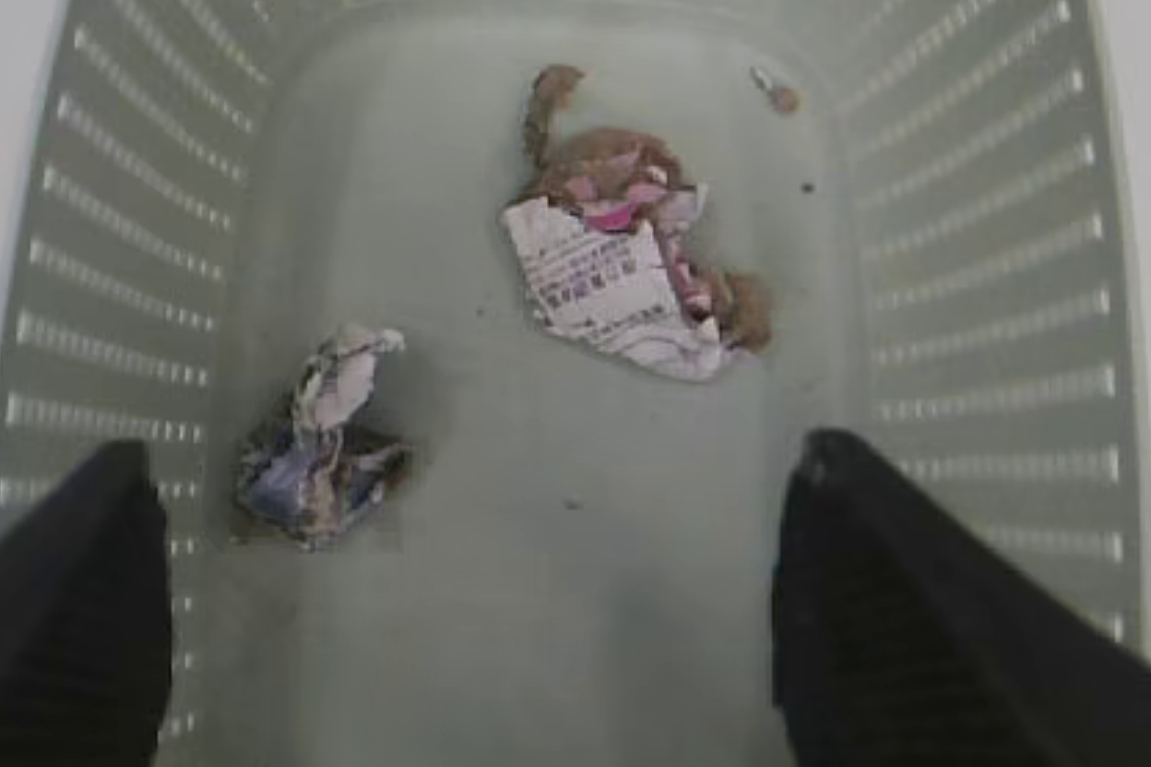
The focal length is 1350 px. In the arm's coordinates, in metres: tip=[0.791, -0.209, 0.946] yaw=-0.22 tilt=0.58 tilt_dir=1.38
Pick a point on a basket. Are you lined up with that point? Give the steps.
Basket: pixel (502, 699)
Spot straight below the gripper: (470, 432)
Gap right in the picture ~ 0.005 m
Gap up in the picture ~ -0.051 m
Picture right, in the arm's axes = (cos(yaw), sin(yaw)) = (cos(-0.22), sin(-0.22)) = (0.976, -0.218)
Picture up, in the arm's axes = (-sin(yaw), cos(yaw)) = (0.218, 0.976)
Move = gap right * picture right + gap up * picture up = 0.005 * (0.976, -0.218) + (-0.051) * (0.218, 0.976) = (-0.006, -0.051) m
Goal = tip + move = (0.791, -0.209) + (-0.006, -0.051) = (0.785, -0.260) m
Length of the move = sqrt((-0.006)**2 + (-0.051)**2) = 0.051 m
Lined up (within 0.02 m)? 0.051 >= 0.02, so no
